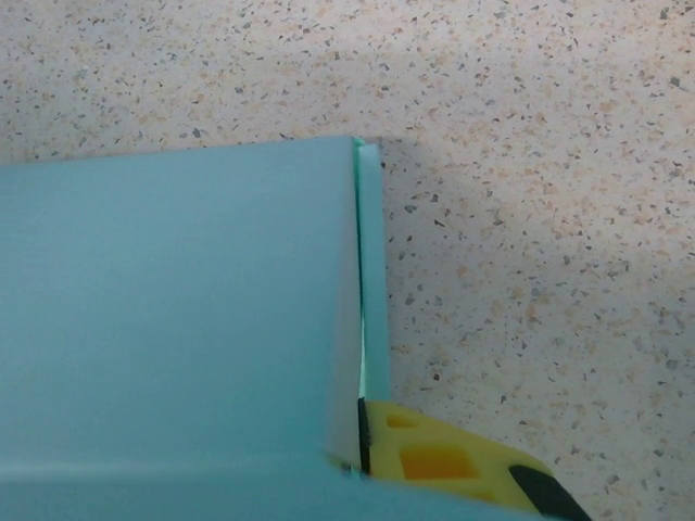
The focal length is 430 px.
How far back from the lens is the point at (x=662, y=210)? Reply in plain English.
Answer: Along the camera's viewing axis, the point at (x=662, y=210) is 14.6 cm out.
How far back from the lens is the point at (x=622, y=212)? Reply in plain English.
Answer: Along the camera's viewing axis, the point at (x=622, y=212) is 14.8 cm out.
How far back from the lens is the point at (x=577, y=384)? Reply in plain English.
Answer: Along the camera's viewing axis, the point at (x=577, y=384) is 13.5 cm out.
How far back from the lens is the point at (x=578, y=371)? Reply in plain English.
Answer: Along the camera's viewing axis, the point at (x=578, y=371) is 13.6 cm out.
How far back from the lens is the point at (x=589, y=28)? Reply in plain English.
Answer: Along the camera's viewing axis, the point at (x=589, y=28) is 16.9 cm out.
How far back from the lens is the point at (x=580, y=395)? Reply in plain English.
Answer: Along the camera's viewing axis, the point at (x=580, y=395) is 13.4 cm out.
